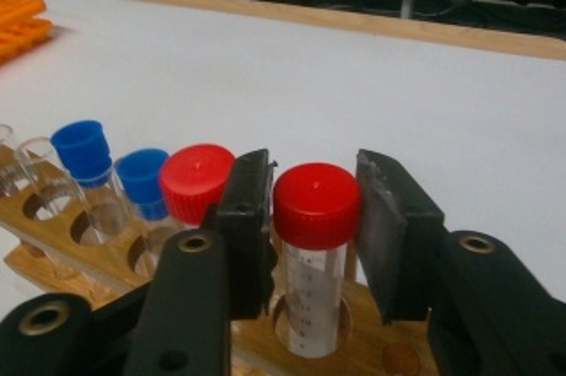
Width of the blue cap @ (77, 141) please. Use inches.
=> Approximately 0.6in
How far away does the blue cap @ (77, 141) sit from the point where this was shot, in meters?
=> Approximately 0.130m
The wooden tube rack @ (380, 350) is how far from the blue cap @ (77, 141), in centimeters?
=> Approximately 11.3cm
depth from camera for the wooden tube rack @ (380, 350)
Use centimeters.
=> Approximately 9.1cm
